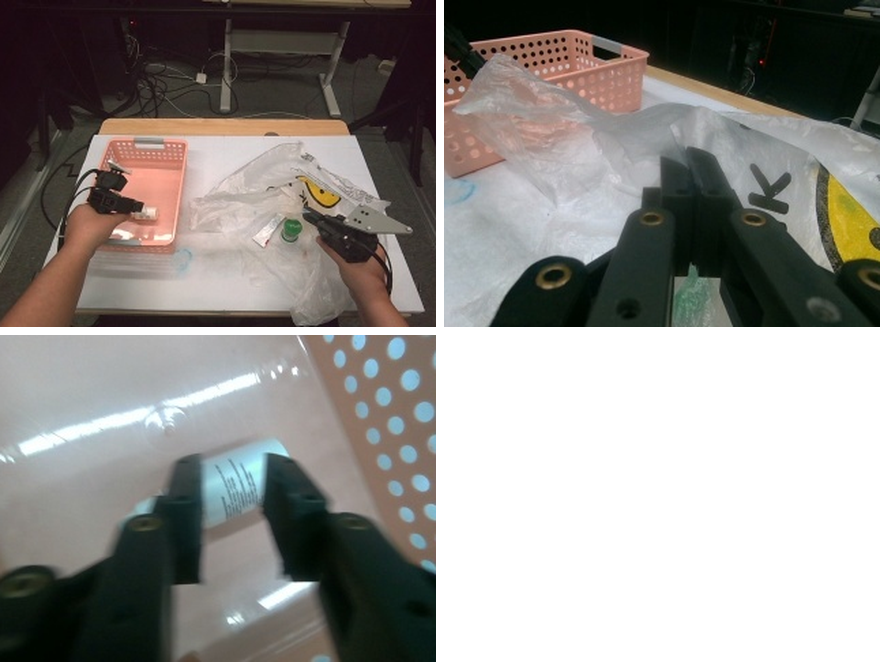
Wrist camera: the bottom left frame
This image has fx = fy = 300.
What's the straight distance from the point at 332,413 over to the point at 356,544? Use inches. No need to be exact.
The distance is about 5 in.

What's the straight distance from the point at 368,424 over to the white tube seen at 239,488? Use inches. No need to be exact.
The distance is about 3 in.

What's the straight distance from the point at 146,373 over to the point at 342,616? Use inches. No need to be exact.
The distance is about 6 in.

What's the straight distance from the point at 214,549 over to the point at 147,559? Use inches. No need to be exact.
The distance is about 4 in.

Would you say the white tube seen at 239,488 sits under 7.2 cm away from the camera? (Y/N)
N

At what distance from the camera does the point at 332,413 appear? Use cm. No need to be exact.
Somewhere near 17 cm.

